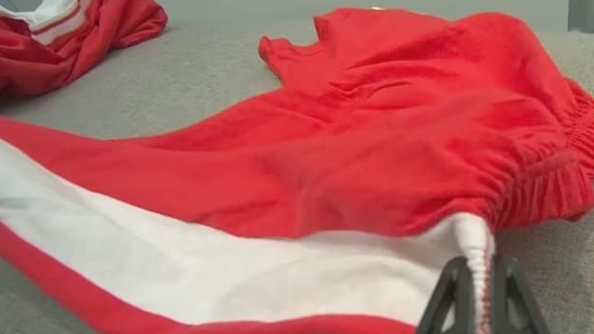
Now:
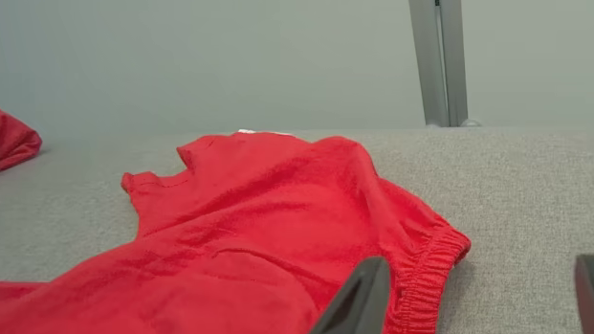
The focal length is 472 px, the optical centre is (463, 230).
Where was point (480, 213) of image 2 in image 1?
out of view
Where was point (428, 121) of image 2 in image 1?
[571, 26]
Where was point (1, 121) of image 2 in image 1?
out of view
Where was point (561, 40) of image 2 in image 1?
out of view
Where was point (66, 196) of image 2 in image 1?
[183, 81]
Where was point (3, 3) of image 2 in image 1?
out of view
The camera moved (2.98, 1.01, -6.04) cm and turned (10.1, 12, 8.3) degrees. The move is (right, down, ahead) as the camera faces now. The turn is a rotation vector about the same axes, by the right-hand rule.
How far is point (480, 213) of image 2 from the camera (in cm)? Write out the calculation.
Same point in image 1: out of view, so can't triangulate
Depth ≈ 30.6 cm
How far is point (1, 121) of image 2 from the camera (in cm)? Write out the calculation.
Same point in image 1: out of view, so can't triangulate
Depth ≈ 42.5 cm
